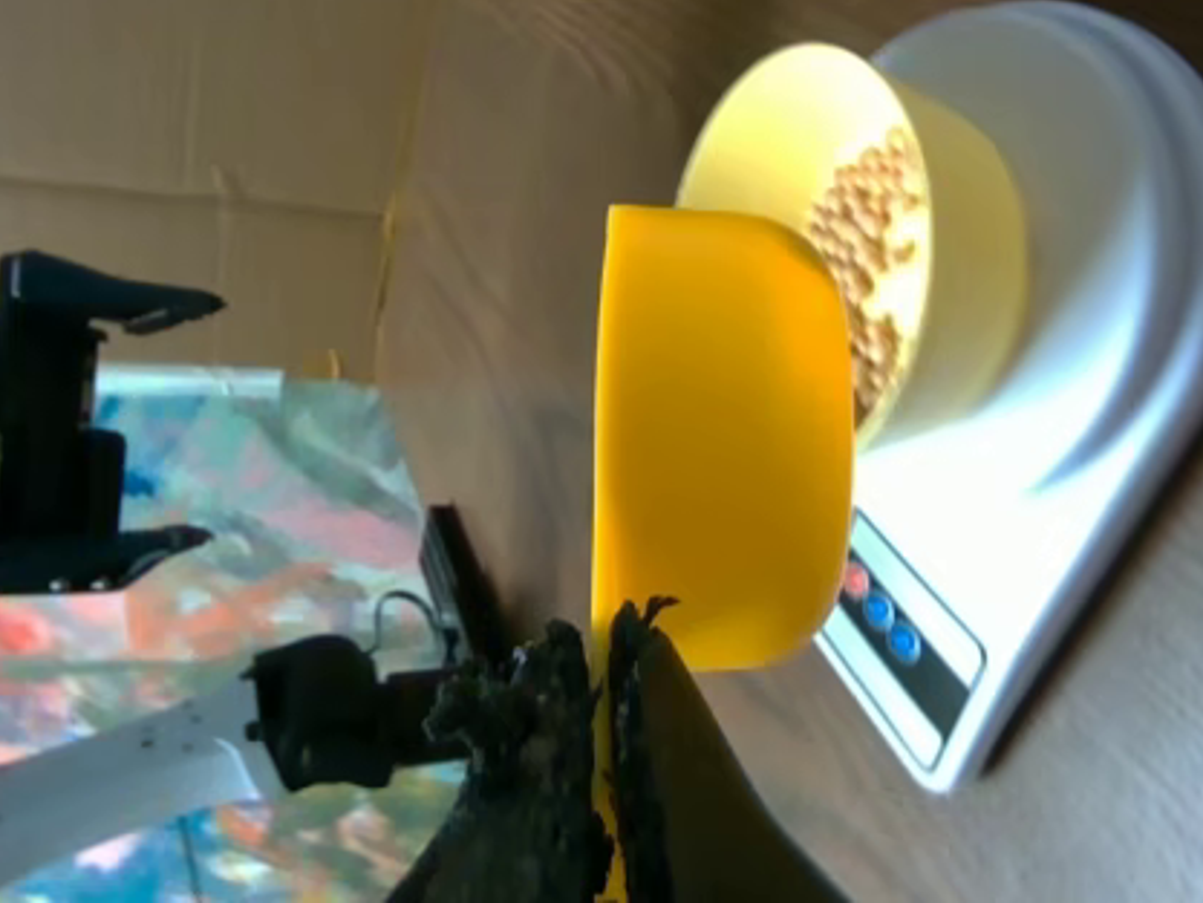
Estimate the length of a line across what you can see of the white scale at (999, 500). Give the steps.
Actual span: about 19.4 cm
Edges: (1011, 714), (1079, 8)
Span in pixels = sqrt((1079 - 1011)^2 + (714 - 8)^2) = 709 px
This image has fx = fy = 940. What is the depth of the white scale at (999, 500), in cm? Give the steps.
Depth = focal length * actual span / span in pixels = 940 * 19.4 / 709 = 25.7 cm
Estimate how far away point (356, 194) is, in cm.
101.6
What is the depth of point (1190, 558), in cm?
23.3
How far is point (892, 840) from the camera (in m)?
0.32
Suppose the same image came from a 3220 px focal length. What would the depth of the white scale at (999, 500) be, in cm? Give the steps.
Depth = focal length * actual span / span in pixels = 3220 * 19.4 / 709 = 88.1 cm
